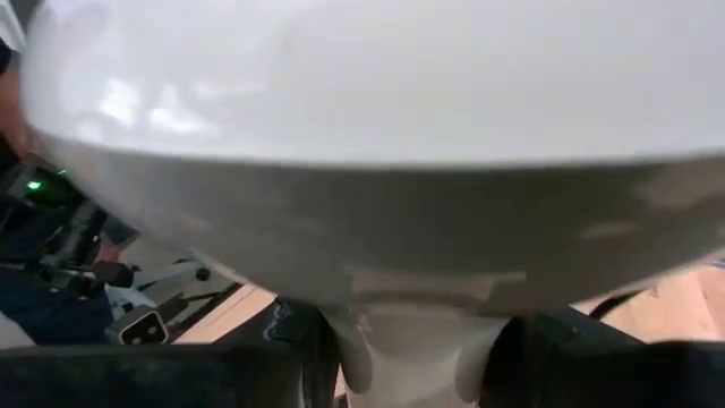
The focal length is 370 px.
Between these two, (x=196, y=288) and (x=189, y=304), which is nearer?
(x=189, y=304)

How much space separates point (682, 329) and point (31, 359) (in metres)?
0.503

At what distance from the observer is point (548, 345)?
0.060 metres

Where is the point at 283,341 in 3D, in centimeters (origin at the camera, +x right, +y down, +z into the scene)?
(-1.4, 2.2, 5.8)

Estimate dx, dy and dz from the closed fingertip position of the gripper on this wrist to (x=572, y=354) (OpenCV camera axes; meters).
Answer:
(0.020, 0.004, -0.054)

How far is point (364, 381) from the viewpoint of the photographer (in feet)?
0.266

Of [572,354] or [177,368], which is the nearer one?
[177,368]

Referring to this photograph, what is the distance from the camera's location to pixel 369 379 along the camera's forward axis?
79mm

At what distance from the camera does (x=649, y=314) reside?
1.297 ft

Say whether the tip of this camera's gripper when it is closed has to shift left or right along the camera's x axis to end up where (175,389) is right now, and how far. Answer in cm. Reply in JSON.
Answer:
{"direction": "left", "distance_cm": 3.0}

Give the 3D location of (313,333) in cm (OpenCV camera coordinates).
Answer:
(-1.0, 2.2, 6.4)

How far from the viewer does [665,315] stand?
1.284 feet

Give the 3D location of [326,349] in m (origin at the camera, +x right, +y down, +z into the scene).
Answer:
(-0.009, 0.030, 0.075)

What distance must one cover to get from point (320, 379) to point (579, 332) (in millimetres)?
47

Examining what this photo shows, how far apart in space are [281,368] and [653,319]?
472 mm

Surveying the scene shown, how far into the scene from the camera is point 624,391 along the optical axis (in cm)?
4.4

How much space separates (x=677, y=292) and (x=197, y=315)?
0.575 metres

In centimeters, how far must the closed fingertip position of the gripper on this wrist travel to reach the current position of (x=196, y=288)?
182.2

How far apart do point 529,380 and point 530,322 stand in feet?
0.033

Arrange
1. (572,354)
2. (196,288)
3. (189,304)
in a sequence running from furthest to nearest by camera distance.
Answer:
(196,288), (189,304), (572,354)

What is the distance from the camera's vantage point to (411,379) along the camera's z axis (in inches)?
2.96

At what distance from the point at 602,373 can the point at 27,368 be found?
0.065 metres

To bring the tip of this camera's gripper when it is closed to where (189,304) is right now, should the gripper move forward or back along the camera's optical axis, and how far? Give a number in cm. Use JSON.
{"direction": "forward", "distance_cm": 34.8}

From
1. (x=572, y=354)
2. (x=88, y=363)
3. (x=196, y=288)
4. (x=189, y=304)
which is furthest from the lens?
(x=196, y=288)

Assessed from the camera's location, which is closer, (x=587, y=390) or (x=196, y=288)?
(x=587, y=390)

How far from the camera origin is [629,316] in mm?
395

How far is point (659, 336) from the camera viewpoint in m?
0.369
